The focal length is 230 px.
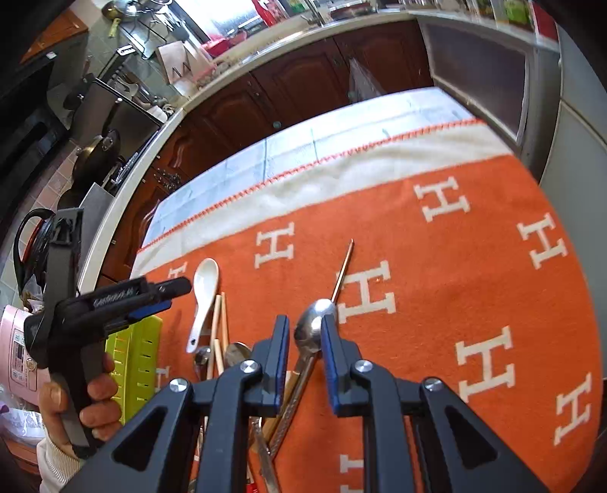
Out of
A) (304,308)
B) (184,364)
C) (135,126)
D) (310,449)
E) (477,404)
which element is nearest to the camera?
(477,404)

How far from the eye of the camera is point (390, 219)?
0.20 metres

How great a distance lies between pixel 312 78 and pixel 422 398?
3.445 ft

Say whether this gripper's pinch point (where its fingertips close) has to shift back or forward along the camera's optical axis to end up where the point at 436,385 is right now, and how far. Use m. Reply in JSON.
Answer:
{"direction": "back", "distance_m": 0.066}

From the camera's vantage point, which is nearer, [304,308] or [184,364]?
[304,308]

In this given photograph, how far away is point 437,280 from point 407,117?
24.3cm

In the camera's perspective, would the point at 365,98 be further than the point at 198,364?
Yes

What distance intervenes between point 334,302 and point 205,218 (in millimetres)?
253

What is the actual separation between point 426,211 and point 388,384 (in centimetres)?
16.7

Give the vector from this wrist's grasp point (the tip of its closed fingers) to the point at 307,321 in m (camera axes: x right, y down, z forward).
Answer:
(0.001, 0.009, 0.042)

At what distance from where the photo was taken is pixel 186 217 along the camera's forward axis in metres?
0.38

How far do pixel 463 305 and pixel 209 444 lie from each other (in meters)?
0.17

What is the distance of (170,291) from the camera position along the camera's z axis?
0.19 meters

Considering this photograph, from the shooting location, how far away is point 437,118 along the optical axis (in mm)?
233

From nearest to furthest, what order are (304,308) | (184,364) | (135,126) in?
(304,308), (184,364), (135,126)

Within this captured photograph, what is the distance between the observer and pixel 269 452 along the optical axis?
140 millimetres

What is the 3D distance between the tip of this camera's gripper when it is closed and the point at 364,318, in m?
0.06

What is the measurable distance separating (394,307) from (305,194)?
0.526 feet

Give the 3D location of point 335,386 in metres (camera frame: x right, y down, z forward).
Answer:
(0.011, 0.044, 0.073)

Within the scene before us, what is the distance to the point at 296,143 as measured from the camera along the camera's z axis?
1.083 feet

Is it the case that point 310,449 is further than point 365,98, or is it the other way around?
point 365,98

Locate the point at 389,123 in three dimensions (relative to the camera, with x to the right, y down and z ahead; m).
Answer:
(0.117, -0.191, 0.265)

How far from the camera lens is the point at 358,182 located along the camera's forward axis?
233mm

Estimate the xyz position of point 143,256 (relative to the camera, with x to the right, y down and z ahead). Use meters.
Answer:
(-0.332, -0.011, 0.396)

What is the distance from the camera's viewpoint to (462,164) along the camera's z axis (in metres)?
0.19

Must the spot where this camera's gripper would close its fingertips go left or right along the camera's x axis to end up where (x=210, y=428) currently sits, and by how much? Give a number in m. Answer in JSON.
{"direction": "left", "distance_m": 0.027}

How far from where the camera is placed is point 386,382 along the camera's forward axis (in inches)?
2.66
